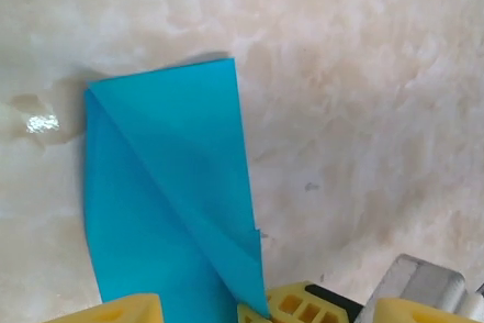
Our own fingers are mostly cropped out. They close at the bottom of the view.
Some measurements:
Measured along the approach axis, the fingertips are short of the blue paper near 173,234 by 10 cm.
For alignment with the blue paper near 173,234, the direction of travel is left.
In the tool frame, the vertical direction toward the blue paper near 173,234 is down.
